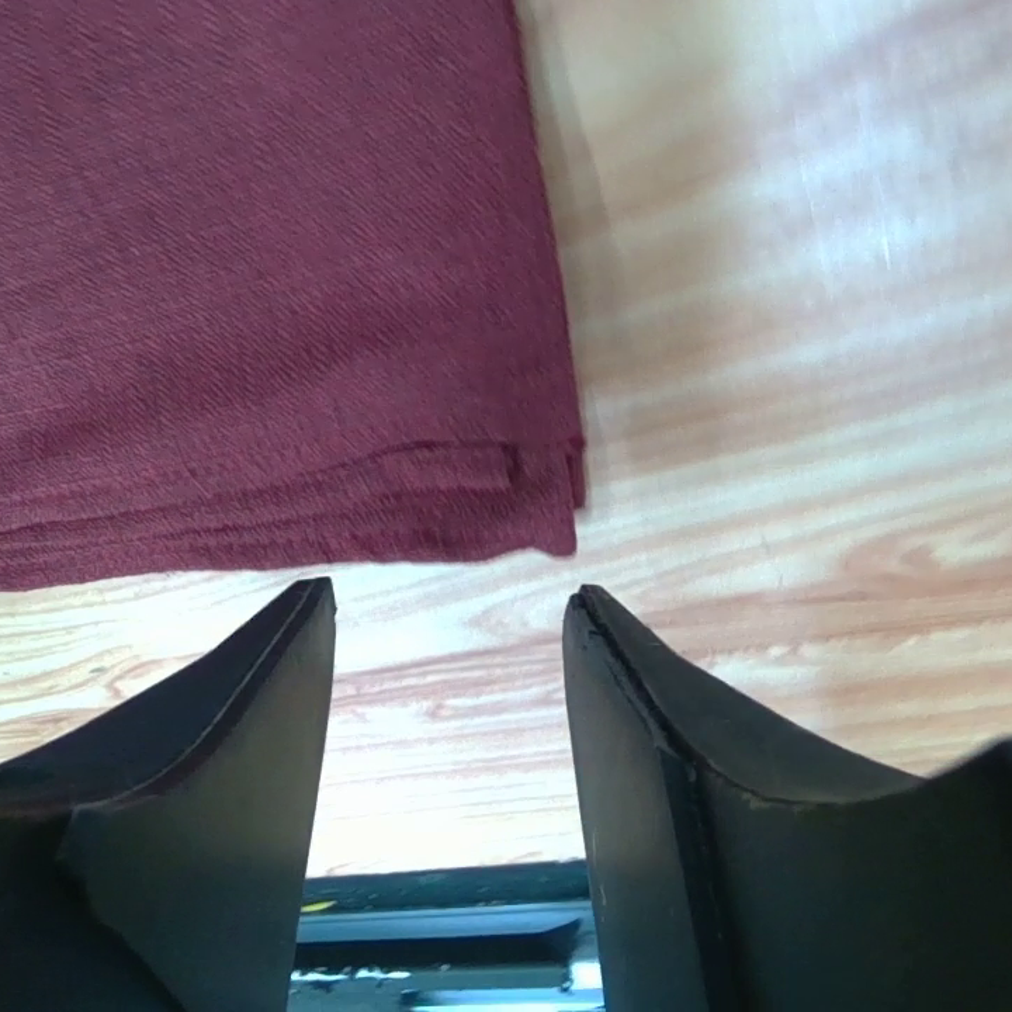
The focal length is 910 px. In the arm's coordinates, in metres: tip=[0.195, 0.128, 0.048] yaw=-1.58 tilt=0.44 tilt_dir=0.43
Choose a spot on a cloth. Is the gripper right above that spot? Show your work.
Cloth: at (62, 283)
Going straight down, the gripper lands at: (480, 507)
Offset right in the picture: about -0.082 m
Offset up in the picture: about 0.041 m
Picture right, in the arm's axes = (cos(yaw), sin(yaw)) = (cos(-1.58), sin(-1.58)) = (-0.009, -1.000)
Picture up, in the arm's axes = (-sin(yaw), cos(yaw)) = (1.000, -0.009)
Move = offset right * picture right + offset up * picture up = -0.082 * (-0.009, -1.000) + 0.041 * (1.000, -0.009) = (0.042, 0.082) m
Goal = tip + move = (0.195, 0.128) + (0.042, 0.082) = (0.237, 0.210) m
Length of the move = sqrt(0.042^2 + 0.082^2) = 0.092 m
Lined up (within 0.02 m)? 0.092 >= 0.02, so no
